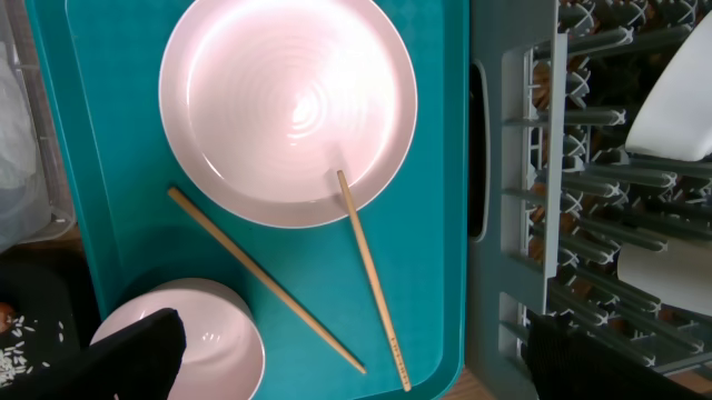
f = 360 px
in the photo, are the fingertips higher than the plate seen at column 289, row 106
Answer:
No.
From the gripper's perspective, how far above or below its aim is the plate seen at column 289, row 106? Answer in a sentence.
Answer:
I'd say 15 millimeters up.
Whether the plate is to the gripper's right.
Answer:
no
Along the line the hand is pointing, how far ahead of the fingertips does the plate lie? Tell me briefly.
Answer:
Around 212 millimeters forward.
